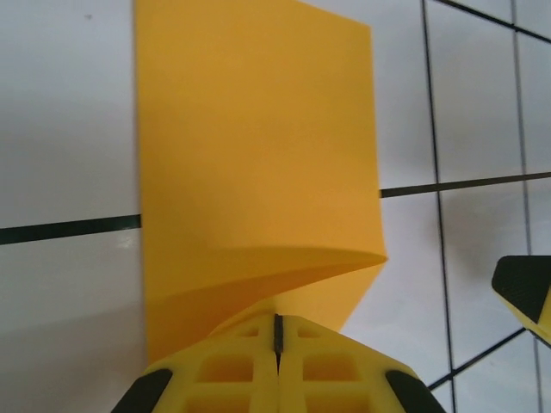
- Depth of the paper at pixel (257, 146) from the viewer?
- 0.120 m
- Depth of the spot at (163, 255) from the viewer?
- 0.103 m
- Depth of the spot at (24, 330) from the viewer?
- 0.085 m
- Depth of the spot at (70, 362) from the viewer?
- 0.090 m
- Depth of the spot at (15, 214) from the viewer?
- 0.084 m
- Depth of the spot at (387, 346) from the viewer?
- 0.154 m
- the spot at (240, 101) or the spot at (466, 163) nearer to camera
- The spot at (240, 101)
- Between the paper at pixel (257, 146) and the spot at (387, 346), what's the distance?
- 0.108 m
